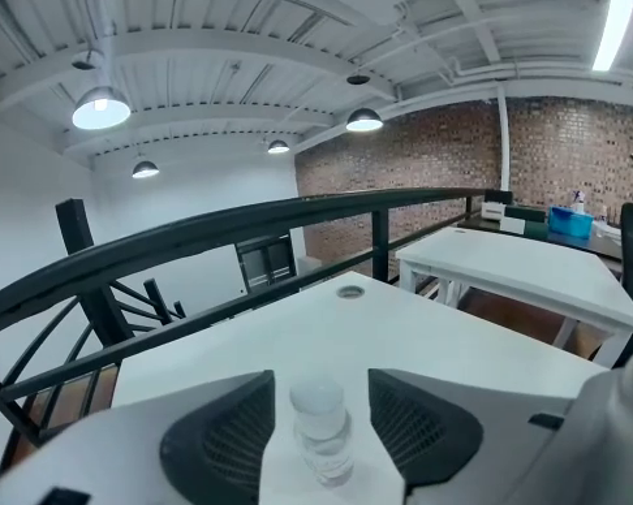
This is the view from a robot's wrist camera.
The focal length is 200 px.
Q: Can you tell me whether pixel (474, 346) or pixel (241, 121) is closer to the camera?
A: pixel (474, 346)
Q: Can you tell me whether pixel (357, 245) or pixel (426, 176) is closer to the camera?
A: pixel (426, 176)
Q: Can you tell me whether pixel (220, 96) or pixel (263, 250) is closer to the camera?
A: pixel (220, 96)
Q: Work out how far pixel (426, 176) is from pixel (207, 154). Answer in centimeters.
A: 521
